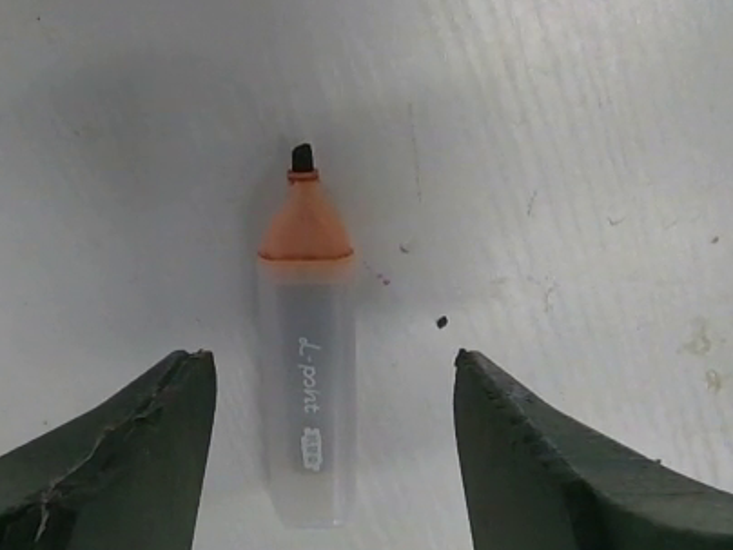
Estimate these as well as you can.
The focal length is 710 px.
Distance of the surface at 260,131 from the lens in inches? Return JSON.
=> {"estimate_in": 6.6}
How far is the surface at 138,343 away from the surface at 396,275 in inches? Return JSON.
=> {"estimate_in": 2.8}
Looking at this photo, what's the depth of the surface at 439,140 in inches? Return JSON.
=> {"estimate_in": 6.7}
How far off is the surface at 396,275 from whoever took this picture in inches? Return JSON.
=> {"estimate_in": 7.1}
